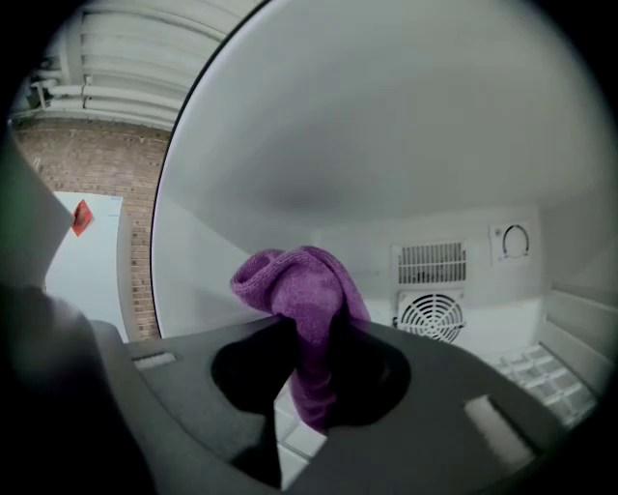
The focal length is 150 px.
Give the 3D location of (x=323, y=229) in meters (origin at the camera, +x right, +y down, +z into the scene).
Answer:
(0.016, -0.020, 0.208)

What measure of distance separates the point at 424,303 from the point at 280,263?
176 mm

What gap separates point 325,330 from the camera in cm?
8.4

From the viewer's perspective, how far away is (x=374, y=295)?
181 mm

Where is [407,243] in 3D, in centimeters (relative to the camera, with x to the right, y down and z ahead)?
(11.6, 0.0, 16.1)

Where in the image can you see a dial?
(515,241)

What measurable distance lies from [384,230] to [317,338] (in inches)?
5.84

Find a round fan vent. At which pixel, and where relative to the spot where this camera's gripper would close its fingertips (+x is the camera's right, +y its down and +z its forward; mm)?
(431, 315), offset (151, 35, 31)

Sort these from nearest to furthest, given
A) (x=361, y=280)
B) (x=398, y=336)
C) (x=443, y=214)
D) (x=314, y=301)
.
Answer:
(x=398, y=336)
(x=314, y=301)
(x=443, y=214)
(x=361, y=280)

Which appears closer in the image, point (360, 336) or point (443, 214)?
point (360, 336)

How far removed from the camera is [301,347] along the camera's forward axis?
0.086 m

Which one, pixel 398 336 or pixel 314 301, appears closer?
pixel 398 336

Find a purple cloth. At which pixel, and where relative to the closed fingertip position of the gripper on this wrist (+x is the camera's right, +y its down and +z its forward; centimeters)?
[301,290], offset (0.0, -2.4, -1.9)

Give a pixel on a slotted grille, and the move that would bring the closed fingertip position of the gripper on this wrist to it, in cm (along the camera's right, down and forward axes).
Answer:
[431, 263], offset (14.8, -2.9, 3.8)

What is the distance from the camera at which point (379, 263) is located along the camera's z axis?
0.179 meters

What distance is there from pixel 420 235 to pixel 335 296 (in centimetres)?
13.8

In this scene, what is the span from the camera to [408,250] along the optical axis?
159 millimetres

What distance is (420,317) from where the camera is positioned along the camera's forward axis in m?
0.145

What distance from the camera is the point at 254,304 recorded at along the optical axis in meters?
0.095

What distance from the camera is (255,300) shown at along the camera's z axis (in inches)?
3.69

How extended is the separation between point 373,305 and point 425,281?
2.90 inches
